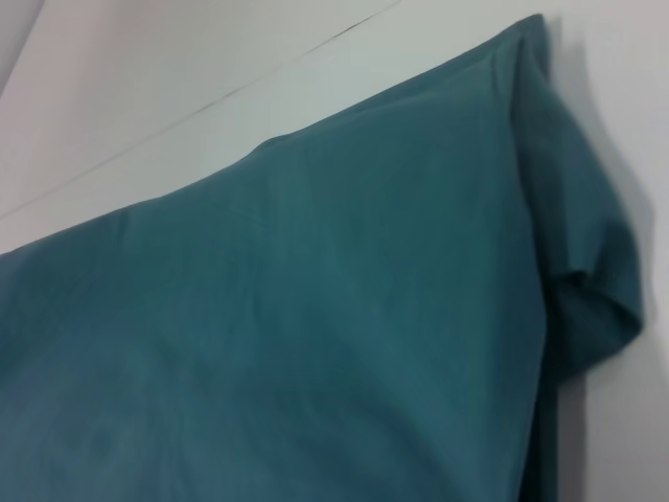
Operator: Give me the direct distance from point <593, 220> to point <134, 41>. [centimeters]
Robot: approximately 57.6cm
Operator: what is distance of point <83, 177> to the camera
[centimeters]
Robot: approximately 58.7cm
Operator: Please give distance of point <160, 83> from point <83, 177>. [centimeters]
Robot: approximately 11.3cm
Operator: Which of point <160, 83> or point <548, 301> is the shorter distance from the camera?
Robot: point <548, 301>
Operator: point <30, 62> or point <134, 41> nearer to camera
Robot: point <134, 41>
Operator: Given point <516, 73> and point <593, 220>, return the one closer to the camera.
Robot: point <593, 220>
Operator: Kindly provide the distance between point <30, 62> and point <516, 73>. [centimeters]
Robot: approximately 87.2cm
